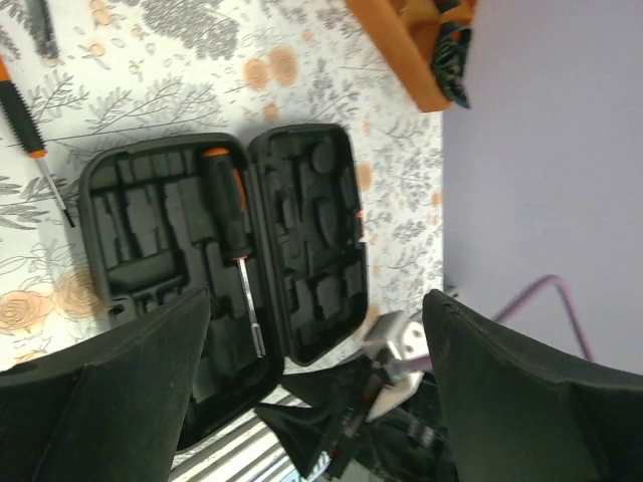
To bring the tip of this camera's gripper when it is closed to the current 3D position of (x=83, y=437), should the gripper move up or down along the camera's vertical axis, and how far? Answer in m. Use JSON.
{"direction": "down", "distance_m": 0.017}

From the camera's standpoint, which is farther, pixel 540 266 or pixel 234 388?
pixel 540 266

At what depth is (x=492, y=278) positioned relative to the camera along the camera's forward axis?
2.453 feet

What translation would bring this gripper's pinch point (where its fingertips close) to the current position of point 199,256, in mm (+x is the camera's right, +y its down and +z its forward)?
(-101, -10, 177)

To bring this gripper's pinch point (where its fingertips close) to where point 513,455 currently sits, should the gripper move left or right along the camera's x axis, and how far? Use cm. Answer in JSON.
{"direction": "right", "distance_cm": 4.2}

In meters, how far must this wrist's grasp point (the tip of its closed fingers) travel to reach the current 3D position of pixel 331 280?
0.313

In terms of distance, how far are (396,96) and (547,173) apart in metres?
0.290

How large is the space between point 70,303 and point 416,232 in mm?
510

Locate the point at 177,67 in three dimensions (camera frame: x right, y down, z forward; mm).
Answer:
(-122, -148, 321)

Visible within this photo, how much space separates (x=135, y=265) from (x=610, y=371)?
291 millimetres

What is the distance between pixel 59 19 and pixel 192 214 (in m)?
0.156

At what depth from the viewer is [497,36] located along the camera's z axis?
646 mm

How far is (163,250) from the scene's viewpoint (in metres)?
0.305

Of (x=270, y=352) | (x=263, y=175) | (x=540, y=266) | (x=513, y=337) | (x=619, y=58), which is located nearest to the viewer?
(x=513, y=337)

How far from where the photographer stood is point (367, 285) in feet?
1.671

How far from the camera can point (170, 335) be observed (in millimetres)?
111

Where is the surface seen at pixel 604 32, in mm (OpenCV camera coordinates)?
(406, -310, 560)

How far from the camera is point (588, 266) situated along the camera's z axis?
0.638 meters

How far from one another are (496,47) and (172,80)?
0.567 m

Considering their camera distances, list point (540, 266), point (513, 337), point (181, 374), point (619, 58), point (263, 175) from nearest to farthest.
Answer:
point (513, 337) < point (181, 374) < point (263, 175) < point (619, 58) < point (540, 266)

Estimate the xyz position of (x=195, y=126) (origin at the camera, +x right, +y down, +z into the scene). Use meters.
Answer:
(-0.112, -0.105, 0.339)

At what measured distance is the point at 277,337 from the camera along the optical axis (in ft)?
1.293

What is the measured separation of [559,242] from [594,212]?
7.1 centimetres

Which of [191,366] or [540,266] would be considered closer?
[191,366]

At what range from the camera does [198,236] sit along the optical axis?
32.5 centimetres

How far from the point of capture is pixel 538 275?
0.694 meters

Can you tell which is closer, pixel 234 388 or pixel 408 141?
pixel 234 388
